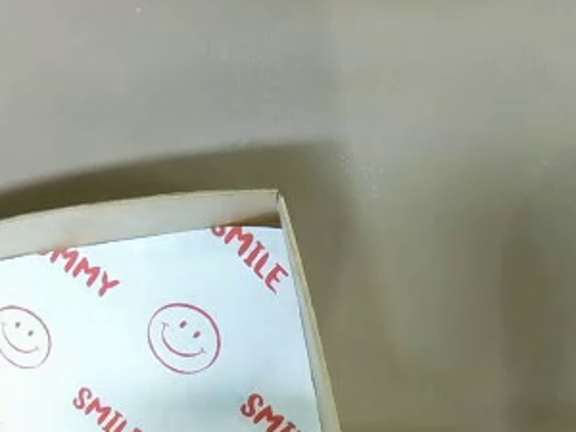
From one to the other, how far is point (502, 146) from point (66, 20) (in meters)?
0.101

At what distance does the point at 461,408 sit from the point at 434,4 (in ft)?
0.293

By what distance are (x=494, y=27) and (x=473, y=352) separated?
0.070 metres

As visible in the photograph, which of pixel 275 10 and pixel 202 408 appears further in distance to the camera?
pixel 202 408

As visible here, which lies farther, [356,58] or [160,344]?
[160,344]

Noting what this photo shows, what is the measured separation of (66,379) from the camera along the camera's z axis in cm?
16.9

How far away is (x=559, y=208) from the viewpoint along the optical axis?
139 mm

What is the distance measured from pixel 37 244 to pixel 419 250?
8.9 cm

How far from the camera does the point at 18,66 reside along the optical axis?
6.17 inches

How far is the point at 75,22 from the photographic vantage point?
0.152 metres

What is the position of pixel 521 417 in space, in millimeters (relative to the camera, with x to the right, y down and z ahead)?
(53, 46, 149)

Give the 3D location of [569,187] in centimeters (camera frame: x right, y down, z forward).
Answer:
(5.9, -0.7, 13.8)

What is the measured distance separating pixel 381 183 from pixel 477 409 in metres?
0.056

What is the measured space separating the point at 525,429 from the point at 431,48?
88mm

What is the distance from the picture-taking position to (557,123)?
5.36 inches

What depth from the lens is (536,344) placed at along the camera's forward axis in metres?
0.145

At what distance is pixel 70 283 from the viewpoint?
16.3 centimetres

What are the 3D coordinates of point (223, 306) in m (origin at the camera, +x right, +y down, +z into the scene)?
(-0.015, 0.020, 0.157)

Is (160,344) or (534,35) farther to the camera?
(160,344)

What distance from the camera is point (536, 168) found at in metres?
0.139

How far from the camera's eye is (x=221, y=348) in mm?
159
